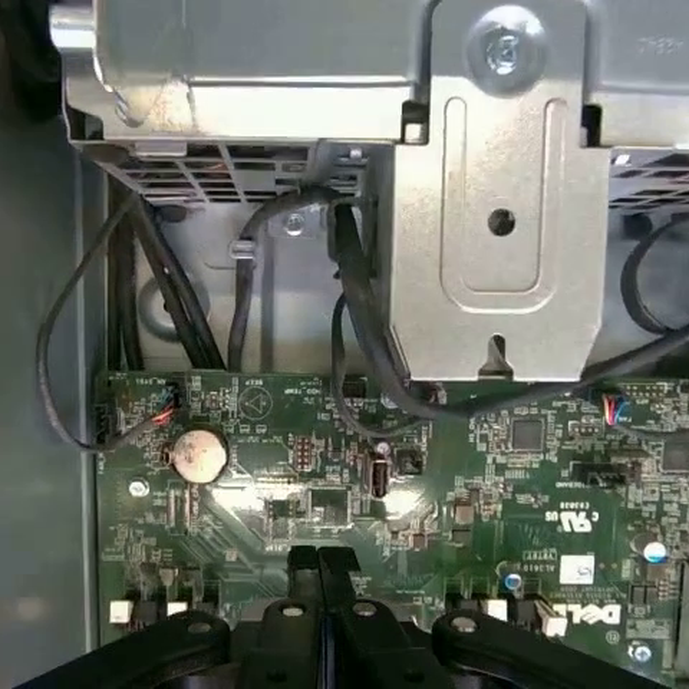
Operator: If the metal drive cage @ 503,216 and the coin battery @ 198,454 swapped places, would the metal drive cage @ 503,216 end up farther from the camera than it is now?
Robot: yes
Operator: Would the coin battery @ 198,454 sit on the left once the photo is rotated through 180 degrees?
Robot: no
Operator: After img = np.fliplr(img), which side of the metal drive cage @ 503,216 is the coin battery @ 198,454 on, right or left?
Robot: right
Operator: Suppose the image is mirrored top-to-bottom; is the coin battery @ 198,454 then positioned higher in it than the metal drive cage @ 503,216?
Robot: yes
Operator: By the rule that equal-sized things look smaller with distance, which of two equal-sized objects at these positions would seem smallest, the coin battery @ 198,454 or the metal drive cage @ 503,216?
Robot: the coin battery
